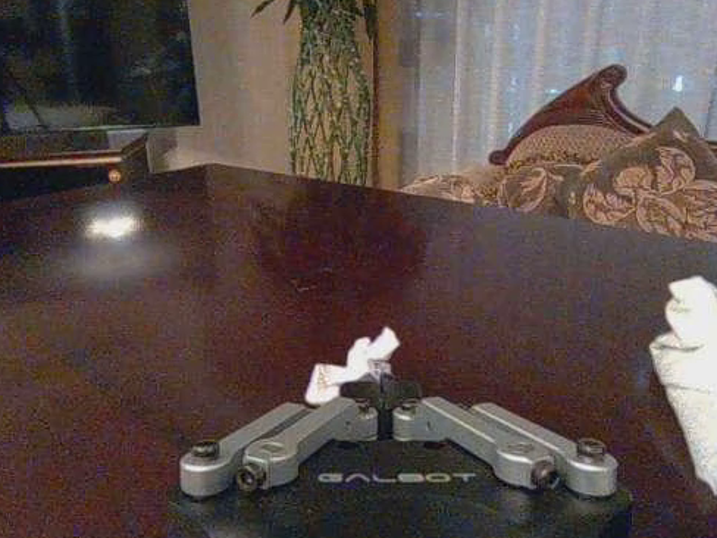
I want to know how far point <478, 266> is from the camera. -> Approx. 38.6 cm.
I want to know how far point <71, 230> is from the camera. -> Approx. 49.1 cm.
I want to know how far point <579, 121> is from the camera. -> Approx. 165.7 cm.
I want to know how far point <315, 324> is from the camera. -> Approx. 31.0 cm.
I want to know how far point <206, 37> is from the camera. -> Approx. 258.0 cm.
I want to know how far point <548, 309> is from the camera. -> Approx. 32.1 cm.
